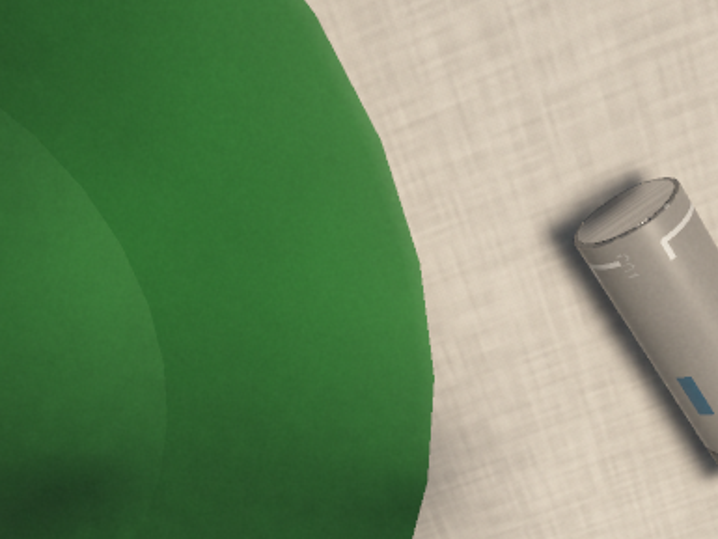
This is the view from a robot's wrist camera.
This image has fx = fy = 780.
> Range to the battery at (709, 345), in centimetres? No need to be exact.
14 centimetres.
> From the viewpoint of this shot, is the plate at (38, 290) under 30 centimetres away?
Yep.
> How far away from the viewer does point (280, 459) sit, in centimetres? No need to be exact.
16 centimetres.
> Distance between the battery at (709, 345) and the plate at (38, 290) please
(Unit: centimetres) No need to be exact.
13 centimetres.
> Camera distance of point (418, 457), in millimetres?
148 millimetres.
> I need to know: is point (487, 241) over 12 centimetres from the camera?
Yep.
